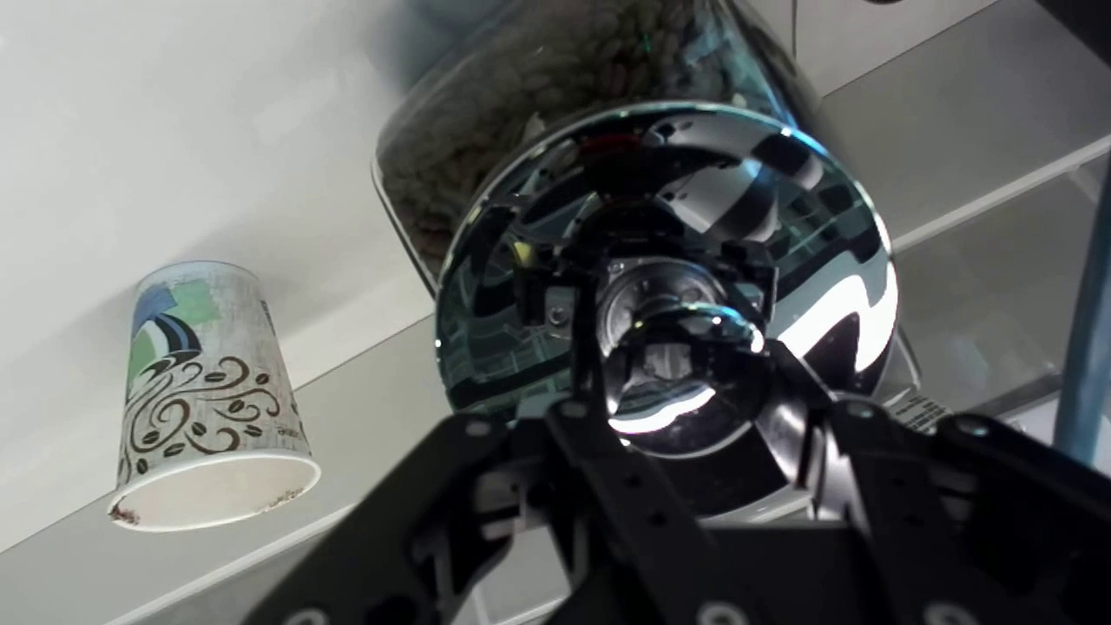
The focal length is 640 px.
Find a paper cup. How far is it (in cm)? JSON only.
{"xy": [204, 391], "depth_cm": 28.1}
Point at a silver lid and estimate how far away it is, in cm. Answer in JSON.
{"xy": [669, 229], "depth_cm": 17.1}
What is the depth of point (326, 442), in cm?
44.9
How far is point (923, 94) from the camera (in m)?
0.361
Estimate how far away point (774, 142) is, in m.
0.163
